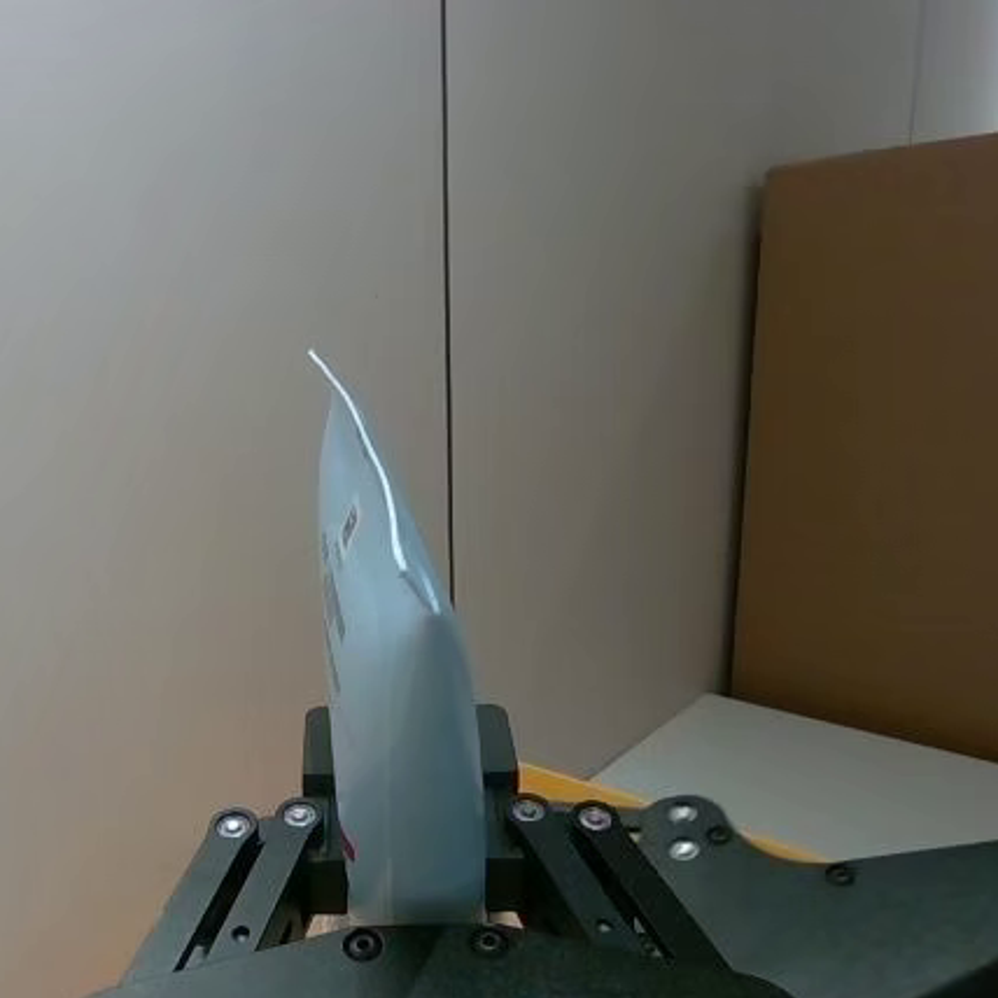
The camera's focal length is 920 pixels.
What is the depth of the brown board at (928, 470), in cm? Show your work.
Actual size ≈ 51.2 cm
Opposite edges: (928, 145), (928, 742)
Size in pixels = 742 - 145 = 597 px
Depth = focal length * actual size / size in pixels = 920 * 51.2 / 597 = 78.9 cm
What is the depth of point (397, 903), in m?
0.140
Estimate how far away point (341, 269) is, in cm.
48.5
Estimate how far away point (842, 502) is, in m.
0.837
